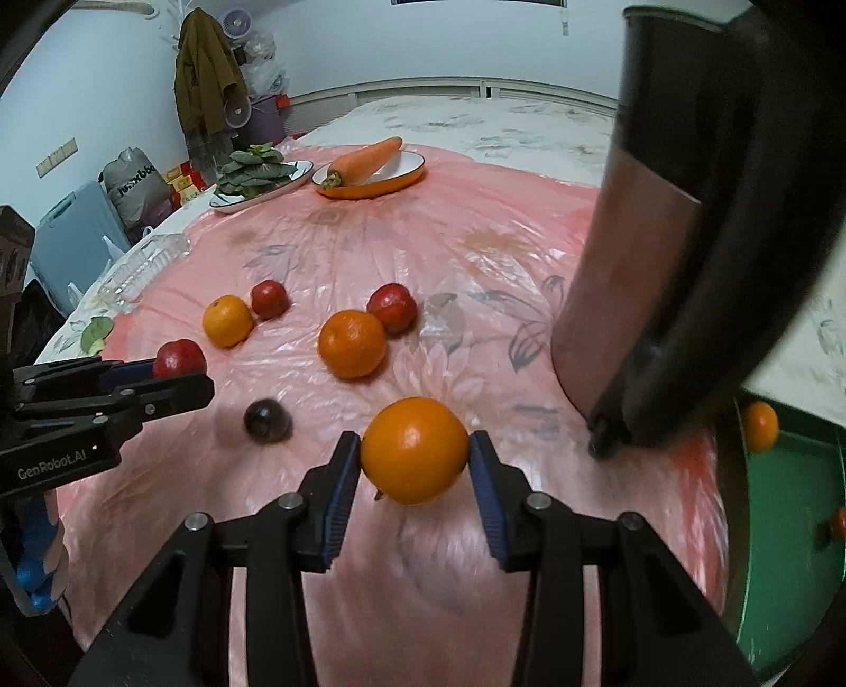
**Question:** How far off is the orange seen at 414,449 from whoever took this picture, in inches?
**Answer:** Approx. 4.0 inches

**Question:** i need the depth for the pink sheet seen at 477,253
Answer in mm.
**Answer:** Approx. 278 millimetres

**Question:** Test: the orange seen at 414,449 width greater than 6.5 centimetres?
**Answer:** No

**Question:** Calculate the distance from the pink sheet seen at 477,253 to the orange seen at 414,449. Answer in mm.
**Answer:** Approx. 221 millimetres

